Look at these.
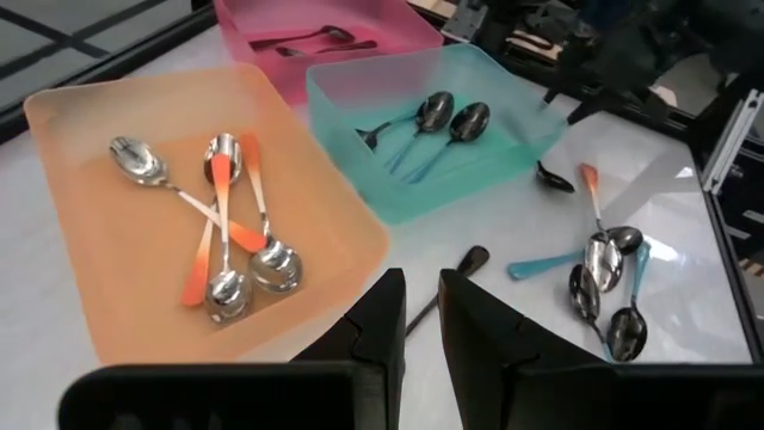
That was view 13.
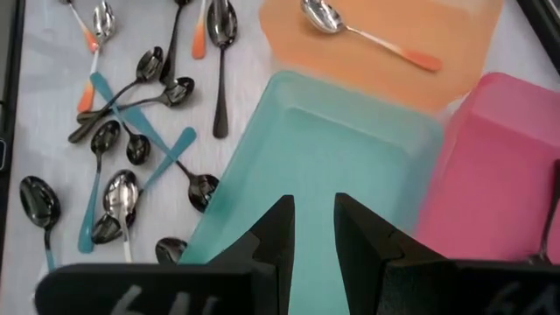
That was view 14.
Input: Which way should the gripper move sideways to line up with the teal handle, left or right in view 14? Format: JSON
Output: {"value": "left"}
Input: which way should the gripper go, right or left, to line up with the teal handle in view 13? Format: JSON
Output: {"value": "right"}
